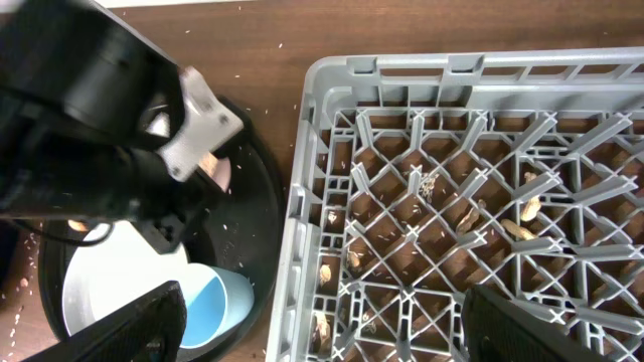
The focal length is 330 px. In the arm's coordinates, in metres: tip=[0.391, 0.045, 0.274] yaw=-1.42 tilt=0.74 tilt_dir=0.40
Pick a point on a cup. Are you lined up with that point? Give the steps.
Cup: pixel (217, 301)
Spot straight below the gripper: (374, 282)
Offset right in the picture ≈ -0.158 m
Offset up in the picture ≈ -0.020 m
Picture right, in the arm's axes = (cos(yaw), sin(yaw)) = (cos(-1.42), sin(-1.42)) = (0.150, -0.989)
Picture up, in the arm's axes = (-sin(yaw), cos(yaw)) = (0.989, 0.150)
Move = offset right × picture right + offset up × picture up = -0.158 × (0.150, -0.989) + (-0.020) × (0.989, 0.150) = (-0.043, 0.153) m
New position = tip + move = (0.391, 0.045) + (-0.043, 0.153) = (0.348, 0.198) m
Distance to move = √((-0.043)² + 0.153²) = 0.159 m
Lined up (within 0.02 m)? 0.159 ≥ 0.02, so no
